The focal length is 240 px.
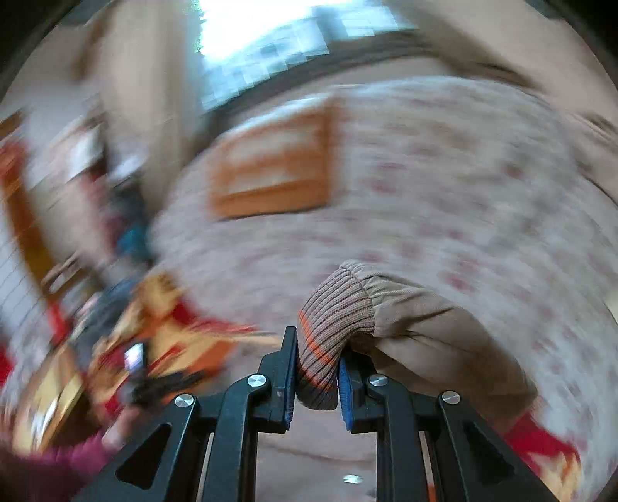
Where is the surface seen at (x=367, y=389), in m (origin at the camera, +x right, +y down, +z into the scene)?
(0.021, 0.042, 0.078)

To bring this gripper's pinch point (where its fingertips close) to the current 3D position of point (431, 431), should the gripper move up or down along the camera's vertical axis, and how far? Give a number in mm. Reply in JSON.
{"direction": "down", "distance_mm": 18}

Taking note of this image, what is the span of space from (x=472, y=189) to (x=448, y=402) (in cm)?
38.5

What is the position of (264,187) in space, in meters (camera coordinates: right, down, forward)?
(-0.105, -0.193, 0.507)

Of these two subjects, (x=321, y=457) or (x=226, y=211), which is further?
(x=226, y=211)

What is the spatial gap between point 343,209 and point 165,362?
1.934 ft

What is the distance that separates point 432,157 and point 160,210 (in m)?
1.08

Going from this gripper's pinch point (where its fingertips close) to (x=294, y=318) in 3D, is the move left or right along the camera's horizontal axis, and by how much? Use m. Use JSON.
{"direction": "left", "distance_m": 0.037}

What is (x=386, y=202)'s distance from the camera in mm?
403

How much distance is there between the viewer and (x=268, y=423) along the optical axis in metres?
0.07

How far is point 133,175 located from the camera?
93.7 cm

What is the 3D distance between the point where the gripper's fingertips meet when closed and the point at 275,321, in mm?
436

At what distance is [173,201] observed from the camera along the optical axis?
76.6 cm

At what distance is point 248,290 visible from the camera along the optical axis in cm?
59.0

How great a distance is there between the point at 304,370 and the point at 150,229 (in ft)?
4.21

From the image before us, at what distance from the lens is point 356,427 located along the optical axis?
6.8cm

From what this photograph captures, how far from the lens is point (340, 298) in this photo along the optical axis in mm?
110

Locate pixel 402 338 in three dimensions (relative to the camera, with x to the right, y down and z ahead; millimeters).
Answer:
(45, 32, 108)

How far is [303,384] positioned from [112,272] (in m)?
1.39

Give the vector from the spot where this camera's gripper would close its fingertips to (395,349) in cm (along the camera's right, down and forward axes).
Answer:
(4.0, 0.1, -2.2)

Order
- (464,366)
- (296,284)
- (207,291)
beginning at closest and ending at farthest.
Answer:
(464,366) < (296,284) < (207,291)

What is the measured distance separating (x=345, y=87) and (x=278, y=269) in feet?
1.42

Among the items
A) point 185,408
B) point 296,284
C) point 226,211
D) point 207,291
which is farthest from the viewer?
point 207,291

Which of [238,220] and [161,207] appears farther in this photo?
[161,207]

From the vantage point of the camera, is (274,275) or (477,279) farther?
(274,275)

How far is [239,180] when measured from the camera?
0.54 metres

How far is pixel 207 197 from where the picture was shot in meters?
0.63
